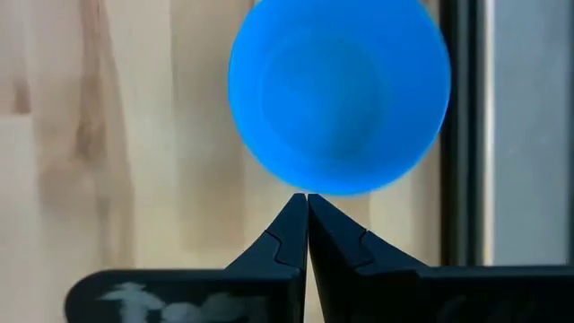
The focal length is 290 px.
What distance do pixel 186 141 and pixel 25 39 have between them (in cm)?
11.6

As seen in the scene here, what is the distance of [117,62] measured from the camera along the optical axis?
187 mm

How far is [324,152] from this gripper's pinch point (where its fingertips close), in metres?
0.091

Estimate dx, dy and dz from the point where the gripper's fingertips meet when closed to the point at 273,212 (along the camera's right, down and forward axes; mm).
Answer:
(-19, 17, 90)

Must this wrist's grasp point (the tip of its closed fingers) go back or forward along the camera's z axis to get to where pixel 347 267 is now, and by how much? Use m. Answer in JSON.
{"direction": "back", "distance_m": 0.045}

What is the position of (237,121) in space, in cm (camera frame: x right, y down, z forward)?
(-2.4, -1.9, 14.7)

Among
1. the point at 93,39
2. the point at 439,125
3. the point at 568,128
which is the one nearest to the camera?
the point at 439,125

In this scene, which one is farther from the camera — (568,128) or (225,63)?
(568,128)

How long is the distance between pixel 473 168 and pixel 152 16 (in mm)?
234

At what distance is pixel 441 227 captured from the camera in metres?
0.210

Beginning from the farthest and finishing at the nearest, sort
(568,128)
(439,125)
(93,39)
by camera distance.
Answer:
1. (568,128)
2. (93,39)
3. (439,125)

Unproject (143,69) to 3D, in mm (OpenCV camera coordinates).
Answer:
(-92, -58, 188)

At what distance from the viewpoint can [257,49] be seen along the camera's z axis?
0.170 m

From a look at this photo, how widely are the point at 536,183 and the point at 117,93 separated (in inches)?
11.97

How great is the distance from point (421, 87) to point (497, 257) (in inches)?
5.71

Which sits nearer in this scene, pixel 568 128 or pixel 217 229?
pixel 217 229

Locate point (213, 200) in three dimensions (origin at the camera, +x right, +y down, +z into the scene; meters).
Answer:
(-0.048, 0.027, 0.195)

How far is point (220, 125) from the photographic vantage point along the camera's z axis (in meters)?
0.194

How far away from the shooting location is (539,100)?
213 millimetres

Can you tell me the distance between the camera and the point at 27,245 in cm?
18.6

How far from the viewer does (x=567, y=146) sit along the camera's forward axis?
0.217m

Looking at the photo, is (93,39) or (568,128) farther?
(568,128)

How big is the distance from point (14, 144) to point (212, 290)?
22.3 centimetres

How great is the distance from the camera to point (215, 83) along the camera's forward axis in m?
0.193

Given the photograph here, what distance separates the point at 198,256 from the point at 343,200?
106 millimetres

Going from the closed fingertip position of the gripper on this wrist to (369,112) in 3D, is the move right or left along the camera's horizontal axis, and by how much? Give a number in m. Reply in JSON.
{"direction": "right", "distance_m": 0.045}

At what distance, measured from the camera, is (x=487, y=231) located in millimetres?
198
